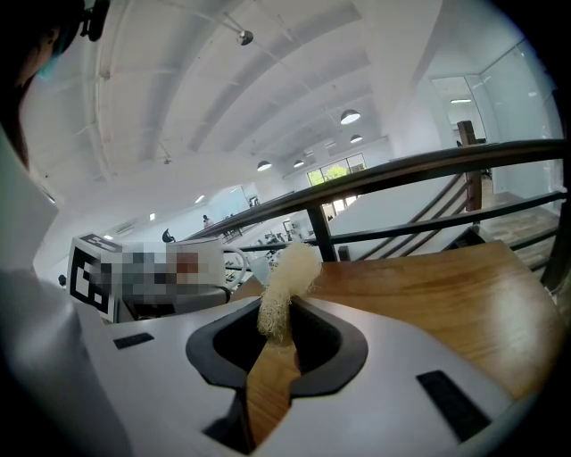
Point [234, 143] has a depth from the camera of 12.1 feet.
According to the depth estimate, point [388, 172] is 1.1 feet from the camera.
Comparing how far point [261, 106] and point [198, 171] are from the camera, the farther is point [198, 171].
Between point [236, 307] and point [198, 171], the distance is 14.9 feet.
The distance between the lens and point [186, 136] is 8.5 feet.
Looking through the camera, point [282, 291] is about 0.3 feet away.
